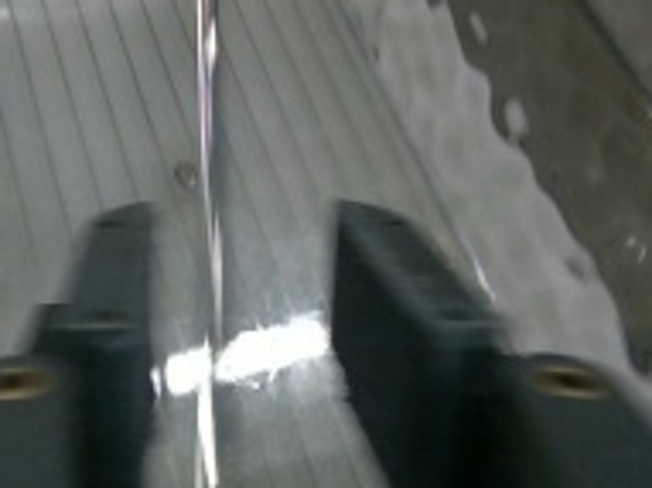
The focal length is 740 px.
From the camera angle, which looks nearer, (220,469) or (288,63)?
(220,469)

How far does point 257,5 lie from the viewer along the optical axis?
241mm

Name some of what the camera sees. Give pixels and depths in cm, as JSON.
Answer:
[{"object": "metal chopstick", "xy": [203, 59], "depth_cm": 22.5}]

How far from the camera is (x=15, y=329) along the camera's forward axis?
17.1 centimetres

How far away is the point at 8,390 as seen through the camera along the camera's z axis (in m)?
0.065

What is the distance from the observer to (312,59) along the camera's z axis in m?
0.238

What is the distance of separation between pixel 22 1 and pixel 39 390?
0.185 meters

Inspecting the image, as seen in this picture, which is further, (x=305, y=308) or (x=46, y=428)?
(x=305, y=308)

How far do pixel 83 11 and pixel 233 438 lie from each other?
0.447 feet

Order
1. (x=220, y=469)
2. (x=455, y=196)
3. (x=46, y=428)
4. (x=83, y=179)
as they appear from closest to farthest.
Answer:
(x=46, y=428) → (x=220, y=469) → (x=83, y=179) → (x=455, y=196)

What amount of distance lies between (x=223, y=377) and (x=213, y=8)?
0.121 meters

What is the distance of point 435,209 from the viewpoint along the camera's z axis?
0.745ft

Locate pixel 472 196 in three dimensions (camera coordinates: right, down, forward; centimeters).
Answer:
(4.1, -1.4, 22.6)

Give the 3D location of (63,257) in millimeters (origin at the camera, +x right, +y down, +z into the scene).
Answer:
(-68, 4, 183)

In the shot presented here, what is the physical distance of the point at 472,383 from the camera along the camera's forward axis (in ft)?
0.259

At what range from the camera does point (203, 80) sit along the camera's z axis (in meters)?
0.221

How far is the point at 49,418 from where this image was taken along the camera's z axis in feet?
0.203

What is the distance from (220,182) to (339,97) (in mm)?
52
